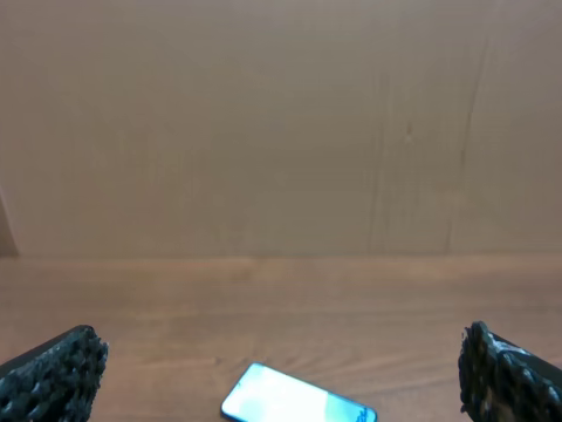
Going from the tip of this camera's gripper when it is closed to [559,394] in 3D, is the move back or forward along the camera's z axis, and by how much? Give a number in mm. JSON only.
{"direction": "back", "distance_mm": 32}

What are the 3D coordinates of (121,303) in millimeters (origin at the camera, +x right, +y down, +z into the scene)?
(-252, 145, 601)

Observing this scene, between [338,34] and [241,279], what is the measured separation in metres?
0.425

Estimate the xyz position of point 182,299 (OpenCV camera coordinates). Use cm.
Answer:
(-15.7, 14.1, 60.8)

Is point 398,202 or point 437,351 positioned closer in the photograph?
point 437,351

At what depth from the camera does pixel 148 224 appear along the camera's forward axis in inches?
27.69

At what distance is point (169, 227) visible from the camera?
0.705 metres

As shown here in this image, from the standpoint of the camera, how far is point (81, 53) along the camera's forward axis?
0.593 metres

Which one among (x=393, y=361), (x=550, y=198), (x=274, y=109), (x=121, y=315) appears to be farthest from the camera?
(x=550, y=198)

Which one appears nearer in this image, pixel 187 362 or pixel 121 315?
pixel 187 362

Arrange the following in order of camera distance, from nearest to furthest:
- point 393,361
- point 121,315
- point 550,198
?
point 393,361, point 121,315, point 550,198

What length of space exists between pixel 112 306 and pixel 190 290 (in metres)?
0.119

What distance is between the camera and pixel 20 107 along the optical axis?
626 mm

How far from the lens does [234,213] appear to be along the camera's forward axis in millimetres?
693

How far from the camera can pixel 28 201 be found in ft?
2.262

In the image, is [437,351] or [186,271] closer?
[437,351]

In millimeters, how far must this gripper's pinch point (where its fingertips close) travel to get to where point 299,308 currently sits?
499

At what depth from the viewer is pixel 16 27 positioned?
58.0 centimetres

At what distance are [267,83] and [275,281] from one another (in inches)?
12.81

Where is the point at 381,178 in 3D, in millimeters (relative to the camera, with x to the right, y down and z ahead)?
(176, -56, 665)

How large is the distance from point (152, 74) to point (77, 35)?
4.81 inches

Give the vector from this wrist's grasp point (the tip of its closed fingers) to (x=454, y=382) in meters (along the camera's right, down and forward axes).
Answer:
(0.207, 0.171, 0.353)

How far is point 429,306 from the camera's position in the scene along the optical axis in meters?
0.580

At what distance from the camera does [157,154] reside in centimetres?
65.3

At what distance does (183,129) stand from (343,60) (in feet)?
0.927

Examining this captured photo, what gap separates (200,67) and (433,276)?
1.704ft

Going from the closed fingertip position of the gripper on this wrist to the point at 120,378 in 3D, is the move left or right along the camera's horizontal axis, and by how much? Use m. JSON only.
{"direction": "left", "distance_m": 0.197}
